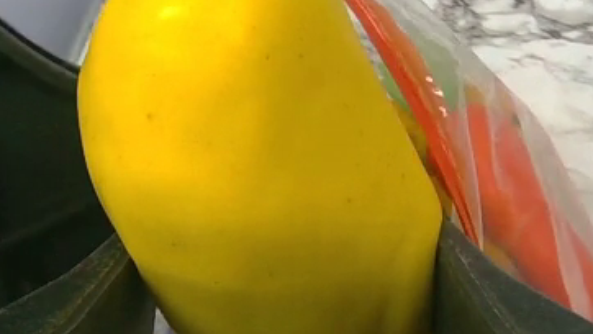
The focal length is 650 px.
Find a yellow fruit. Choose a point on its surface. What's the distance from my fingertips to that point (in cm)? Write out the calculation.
Where the fingertips would meet: at (299, 239), depth ≈ 14.9 cm
Yellow fruit: at (267, 198), depth ≈ 10.4 cm
Ahead = object depth - fingertip depth = 10.4 - 14.9 = -4.5 cm
Right of the fingertips ≈ -0.3 cm
Down from the fingertips ≈ -1.2 cm
Distance = sqrt(ahead^2 + right^2 + down^2) = sqrt((-4.5)^2 + (-0.3)^2 + (-1.2)^2) = 4.7 cm
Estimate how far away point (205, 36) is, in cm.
9.7
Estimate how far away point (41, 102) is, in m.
0.144
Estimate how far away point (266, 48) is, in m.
0.099
